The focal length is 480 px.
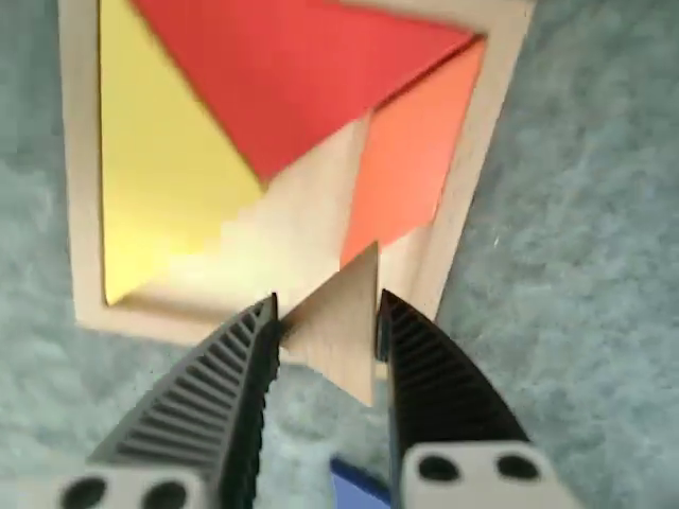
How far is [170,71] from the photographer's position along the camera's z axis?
0.414 ft

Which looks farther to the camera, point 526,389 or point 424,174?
point 526,389

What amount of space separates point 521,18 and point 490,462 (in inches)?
4.04

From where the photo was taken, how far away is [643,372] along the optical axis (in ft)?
0.57

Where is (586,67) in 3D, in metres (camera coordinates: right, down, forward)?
(0.067, -0.047, 0.126)

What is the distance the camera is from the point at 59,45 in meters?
0.13

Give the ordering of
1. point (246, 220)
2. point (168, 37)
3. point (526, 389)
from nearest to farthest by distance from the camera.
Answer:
1. point (168, 37)
2. point (246, 220)
3. point (526, 389)

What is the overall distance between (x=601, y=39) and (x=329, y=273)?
9.8 centimetres

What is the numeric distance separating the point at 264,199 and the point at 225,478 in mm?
85

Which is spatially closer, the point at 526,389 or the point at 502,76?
the point at 502,76

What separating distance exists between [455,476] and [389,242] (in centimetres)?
8.4

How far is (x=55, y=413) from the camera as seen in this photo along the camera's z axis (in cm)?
19.4

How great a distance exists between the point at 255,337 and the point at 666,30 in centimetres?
12.8

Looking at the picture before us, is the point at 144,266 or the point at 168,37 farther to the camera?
the point at 144,266

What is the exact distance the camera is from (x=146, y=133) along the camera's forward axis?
0.13 m

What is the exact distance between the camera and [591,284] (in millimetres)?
158

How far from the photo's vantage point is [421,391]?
91 millimetres

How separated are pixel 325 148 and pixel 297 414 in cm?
10.6

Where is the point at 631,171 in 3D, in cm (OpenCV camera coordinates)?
(8.8, -2.3, 14.1)

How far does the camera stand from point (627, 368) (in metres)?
0.17

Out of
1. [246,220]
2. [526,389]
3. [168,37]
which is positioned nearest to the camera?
[168,37]

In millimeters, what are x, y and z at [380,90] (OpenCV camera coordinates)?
(14, -42, 127)

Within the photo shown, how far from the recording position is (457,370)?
97 mm
